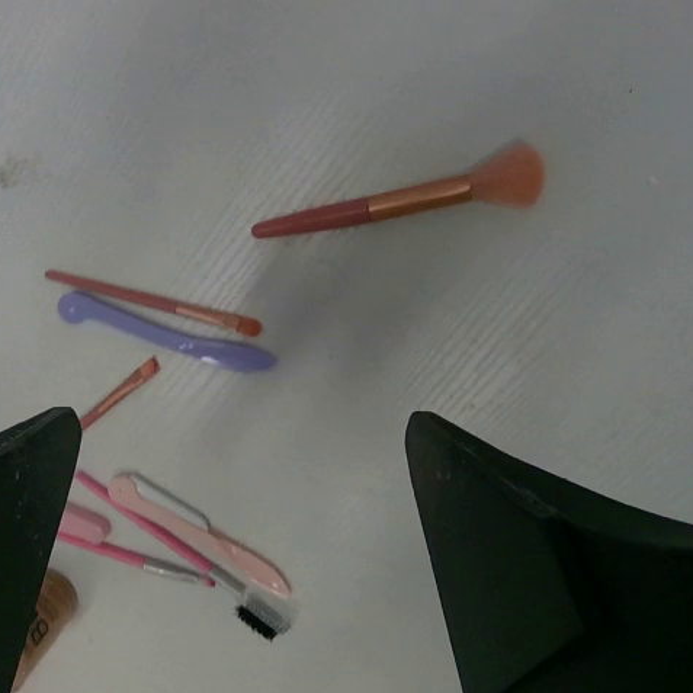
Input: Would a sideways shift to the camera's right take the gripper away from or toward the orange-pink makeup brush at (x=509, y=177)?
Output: Toward.
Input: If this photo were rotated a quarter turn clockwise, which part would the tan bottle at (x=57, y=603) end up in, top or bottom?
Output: Top.
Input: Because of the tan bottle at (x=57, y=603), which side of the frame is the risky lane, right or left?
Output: Left.
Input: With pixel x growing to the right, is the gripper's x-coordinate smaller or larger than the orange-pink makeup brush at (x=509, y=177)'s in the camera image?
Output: Smaller.
